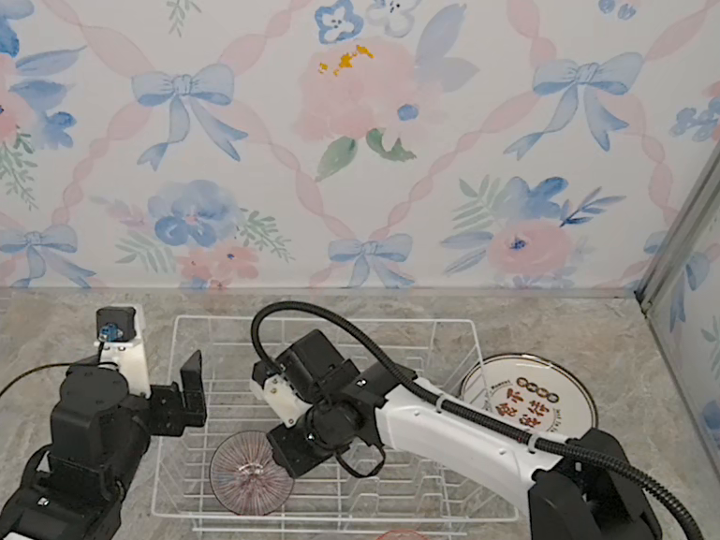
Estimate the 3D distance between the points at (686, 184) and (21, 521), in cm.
108.3
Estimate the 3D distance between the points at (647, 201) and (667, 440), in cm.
38.2
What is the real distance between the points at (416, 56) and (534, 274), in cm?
48.1
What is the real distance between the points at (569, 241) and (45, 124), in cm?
86.2
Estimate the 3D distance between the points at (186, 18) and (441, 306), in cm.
61.6
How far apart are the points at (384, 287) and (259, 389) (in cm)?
47.3
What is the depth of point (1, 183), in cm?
108.9
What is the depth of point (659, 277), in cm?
120.6
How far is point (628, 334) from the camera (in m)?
1.18
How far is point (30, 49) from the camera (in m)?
0.93
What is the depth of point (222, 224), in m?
1.16
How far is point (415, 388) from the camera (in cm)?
66.4
